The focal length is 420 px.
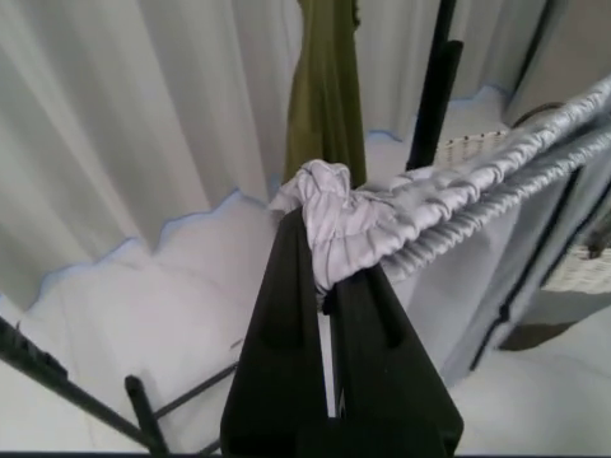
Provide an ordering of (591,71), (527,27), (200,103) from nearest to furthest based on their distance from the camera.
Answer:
(200,103) → (591,71) → (527,27)

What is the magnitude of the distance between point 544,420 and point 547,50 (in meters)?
1.182

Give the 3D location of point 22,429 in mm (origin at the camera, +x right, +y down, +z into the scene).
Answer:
(-705, 500, 970)

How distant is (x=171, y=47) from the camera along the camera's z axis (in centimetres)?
99.5

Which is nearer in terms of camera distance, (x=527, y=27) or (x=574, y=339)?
(x=574, y=339)

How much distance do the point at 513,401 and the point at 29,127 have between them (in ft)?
4.370

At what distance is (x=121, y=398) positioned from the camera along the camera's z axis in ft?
3.328

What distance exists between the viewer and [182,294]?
1.215 metres

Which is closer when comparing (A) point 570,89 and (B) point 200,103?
(B) point 200,103

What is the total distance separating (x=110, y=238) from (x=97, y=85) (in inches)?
20.22

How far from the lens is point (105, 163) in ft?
3.529

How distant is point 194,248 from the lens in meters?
1.328

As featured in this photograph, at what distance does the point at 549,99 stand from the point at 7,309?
1.925 metres

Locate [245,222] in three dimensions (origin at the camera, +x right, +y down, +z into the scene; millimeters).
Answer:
(-208, -23, 1392)

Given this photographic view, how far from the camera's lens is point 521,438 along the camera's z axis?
3.133 feet

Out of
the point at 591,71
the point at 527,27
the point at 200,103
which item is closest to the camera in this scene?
the point at 200,103

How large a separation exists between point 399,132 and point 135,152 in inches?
39.24

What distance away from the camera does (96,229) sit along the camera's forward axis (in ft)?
4.074

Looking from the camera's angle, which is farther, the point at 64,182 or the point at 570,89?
the point at 570,89

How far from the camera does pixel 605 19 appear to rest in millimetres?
1293

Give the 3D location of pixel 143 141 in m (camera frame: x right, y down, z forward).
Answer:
(-0.463, -0.248, 1.145)

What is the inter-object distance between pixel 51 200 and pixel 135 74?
16.75 inches

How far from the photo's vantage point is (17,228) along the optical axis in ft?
3.637
